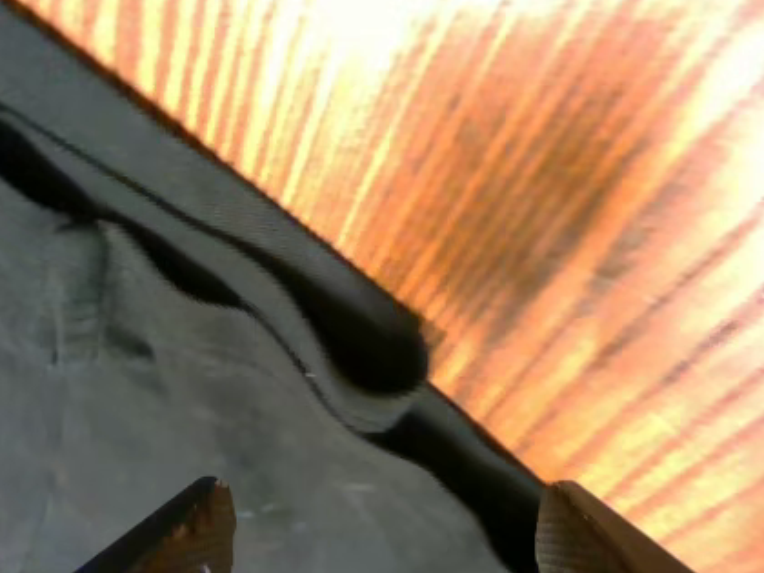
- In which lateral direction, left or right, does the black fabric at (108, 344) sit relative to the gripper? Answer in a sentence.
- To line up with the black fabric at (108, 344), the gripper must shift left.
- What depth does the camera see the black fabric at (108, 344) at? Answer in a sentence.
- In camera coordinates, the black fabric at (108, 344) has a depth of 15.7 cm.
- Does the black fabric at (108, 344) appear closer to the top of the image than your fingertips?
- Yes.
